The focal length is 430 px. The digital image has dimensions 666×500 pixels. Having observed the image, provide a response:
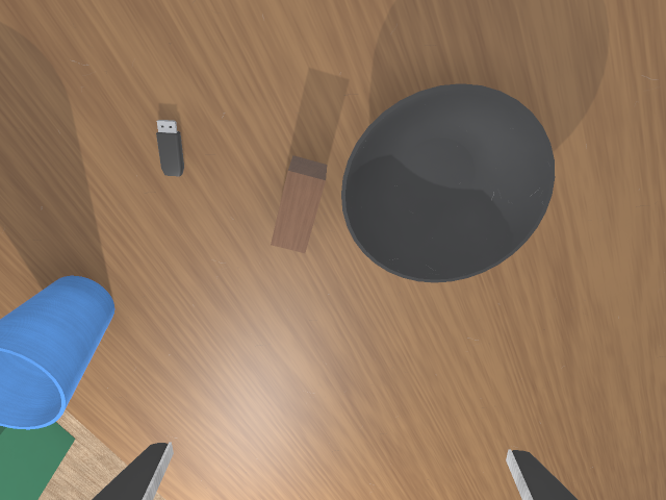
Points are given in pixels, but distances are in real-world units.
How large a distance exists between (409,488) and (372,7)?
56.0 cm

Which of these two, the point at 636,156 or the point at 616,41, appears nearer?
the point at 616,41

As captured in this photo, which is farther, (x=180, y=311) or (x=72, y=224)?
(x=180, y=311)

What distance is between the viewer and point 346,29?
0.305m

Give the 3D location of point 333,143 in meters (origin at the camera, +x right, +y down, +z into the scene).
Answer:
(0.000, -0.086, 0.345)

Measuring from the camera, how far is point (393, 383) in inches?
18.71

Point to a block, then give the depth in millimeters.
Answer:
[299, 204], 331 millimeters

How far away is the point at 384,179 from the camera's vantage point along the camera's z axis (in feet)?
1.161

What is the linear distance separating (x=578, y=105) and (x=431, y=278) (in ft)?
0.568

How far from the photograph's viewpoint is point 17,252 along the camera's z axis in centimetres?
40.0

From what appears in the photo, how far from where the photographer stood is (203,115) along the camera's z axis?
1.101 ft

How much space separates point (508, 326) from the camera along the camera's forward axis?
0.433 metres

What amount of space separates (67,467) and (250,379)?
195.9cm

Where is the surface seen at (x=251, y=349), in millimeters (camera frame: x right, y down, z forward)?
(-87, 105, 454)

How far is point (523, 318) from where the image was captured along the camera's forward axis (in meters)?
0.428

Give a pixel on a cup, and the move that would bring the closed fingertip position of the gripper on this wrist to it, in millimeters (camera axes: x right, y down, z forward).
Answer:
(53, 346), offset (-220, 12, 200)

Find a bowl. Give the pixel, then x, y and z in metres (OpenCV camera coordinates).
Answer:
(447, 182), at (0.095, -0.056, 0.355)

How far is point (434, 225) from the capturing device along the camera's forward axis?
37.2cm

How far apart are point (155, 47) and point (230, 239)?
6.38 inches

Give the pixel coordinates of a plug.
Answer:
[170,148]

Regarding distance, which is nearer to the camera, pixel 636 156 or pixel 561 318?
pixel 636 156
